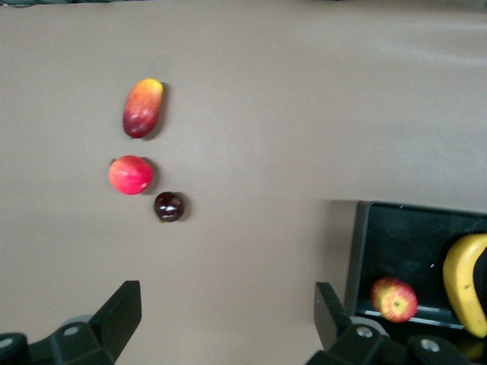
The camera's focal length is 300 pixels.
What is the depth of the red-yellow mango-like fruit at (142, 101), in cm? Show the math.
Real span ~ 11.7 cm
Opposite edges: (135, 138), (148, 78)
Span in pixels = sqrt((148 - 135)**2 + (138 - 78)**2) = 61 px
Distance from the camera = focal length * real span / span in pixels = 300 * 11.7 / 61 = 57.5 cm
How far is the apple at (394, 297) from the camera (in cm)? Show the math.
Real span ~ 7.0 cm
Opposite edges: (380, 312), (408, 284)
Span in pixels = sqrt((408 - 380)**2 + (312 - 284)**2) = 40 px
Distance from the camera = focal length * real span / span in pixels = 300 * 7.0 / 40 = 52.5 cm
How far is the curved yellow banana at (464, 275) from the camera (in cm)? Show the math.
Real span ~ 15.6 cm
Opposite edges: (464, 236), (464, 326)
Span in pixels = 326 - 236 = 90 px
Distance from the camera = focal length * real span / span in pixels = 300 * 15.6 / 90 = 52.0 cm
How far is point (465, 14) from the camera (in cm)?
52.1
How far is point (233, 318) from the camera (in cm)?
60.9
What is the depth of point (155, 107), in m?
0.570
